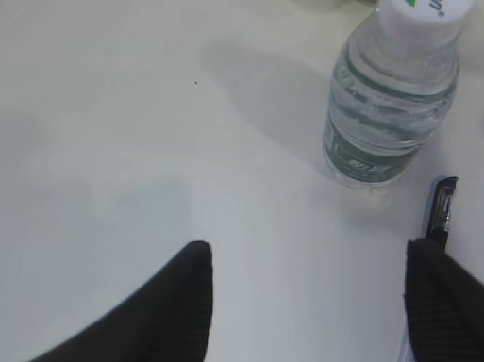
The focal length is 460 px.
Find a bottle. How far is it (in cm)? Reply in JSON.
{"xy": [397, 67], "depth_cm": 18.4}
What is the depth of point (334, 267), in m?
0.30
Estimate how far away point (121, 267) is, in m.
0.30
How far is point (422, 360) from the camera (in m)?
0.11
